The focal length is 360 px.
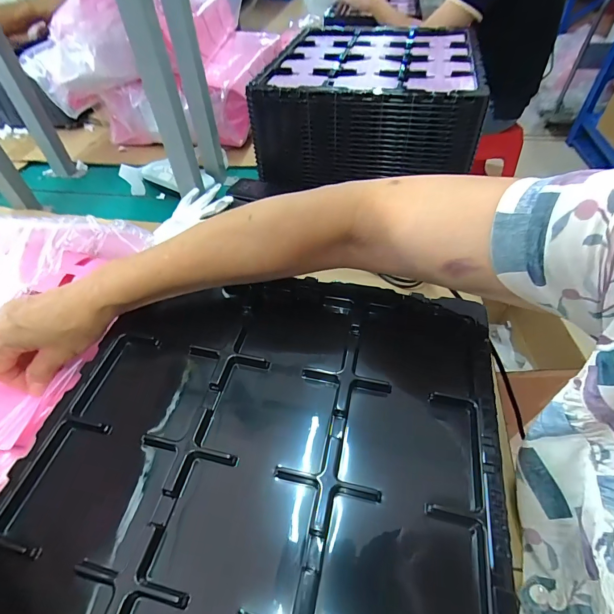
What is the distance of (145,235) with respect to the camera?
1.319 ft

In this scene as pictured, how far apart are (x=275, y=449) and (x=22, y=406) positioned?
0.31 meters

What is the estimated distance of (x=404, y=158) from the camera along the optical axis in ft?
1.72

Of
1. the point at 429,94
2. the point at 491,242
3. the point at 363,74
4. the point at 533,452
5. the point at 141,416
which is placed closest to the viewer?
the point at 491,242

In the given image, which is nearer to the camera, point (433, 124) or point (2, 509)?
point (2, 509)

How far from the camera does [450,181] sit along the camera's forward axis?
265mm

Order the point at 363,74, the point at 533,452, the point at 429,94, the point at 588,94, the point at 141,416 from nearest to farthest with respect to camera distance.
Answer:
the point at 533,452
the point at 141,416
the point at 429,94
the point at 363,74
the point at 588,94

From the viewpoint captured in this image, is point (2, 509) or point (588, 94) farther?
point (588, 94)

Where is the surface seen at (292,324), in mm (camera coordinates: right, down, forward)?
(-17, 20, 399)

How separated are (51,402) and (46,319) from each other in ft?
0.26

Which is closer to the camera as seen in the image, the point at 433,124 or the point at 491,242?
the point at 491,242

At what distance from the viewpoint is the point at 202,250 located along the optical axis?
0.29 metres

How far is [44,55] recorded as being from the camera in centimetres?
64.3

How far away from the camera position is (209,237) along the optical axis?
0.966 feet

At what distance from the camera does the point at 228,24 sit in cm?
83.5

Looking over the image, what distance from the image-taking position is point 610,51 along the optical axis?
1470 millimetres

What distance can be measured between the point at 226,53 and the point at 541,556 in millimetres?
923

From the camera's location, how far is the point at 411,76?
1.702 feet

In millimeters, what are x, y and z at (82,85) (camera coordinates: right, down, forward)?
(-412, -405, 660)

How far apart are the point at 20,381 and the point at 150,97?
382mm

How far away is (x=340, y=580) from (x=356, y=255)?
13.75 inches

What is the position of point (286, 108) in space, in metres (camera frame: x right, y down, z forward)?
(-0.030, -0.291, 0.528)

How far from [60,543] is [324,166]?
54.0 cm
